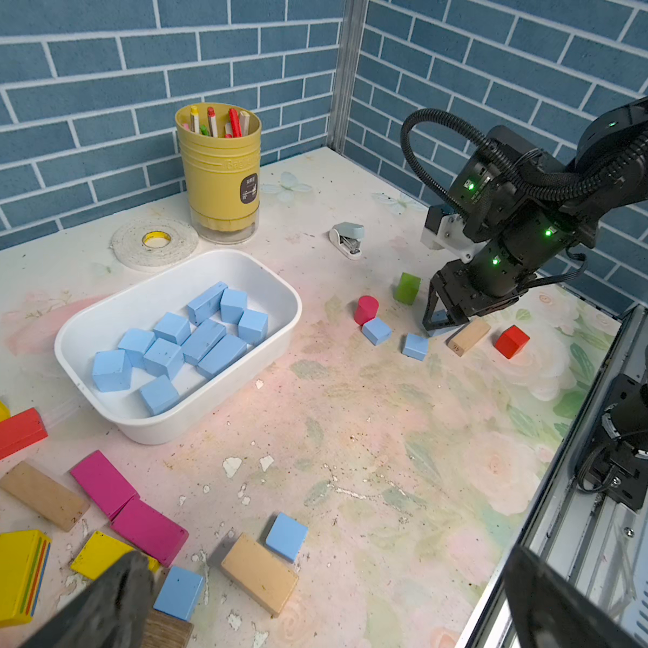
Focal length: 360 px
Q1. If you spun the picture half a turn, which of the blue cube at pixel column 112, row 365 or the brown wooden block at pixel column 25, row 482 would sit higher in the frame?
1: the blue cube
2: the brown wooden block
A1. 2

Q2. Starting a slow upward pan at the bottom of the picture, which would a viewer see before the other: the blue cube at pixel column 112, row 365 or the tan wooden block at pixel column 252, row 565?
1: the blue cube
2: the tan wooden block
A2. 2

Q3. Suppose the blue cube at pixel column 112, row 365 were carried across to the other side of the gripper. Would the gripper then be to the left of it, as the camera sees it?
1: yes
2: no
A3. 1

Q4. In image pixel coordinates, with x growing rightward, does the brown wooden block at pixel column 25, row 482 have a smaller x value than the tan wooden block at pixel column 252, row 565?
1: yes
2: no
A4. 1

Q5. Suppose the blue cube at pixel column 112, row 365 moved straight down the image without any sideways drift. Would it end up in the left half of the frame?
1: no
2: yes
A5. 2

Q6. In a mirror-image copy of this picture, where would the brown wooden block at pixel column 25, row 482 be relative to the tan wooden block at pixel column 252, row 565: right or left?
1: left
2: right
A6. 2

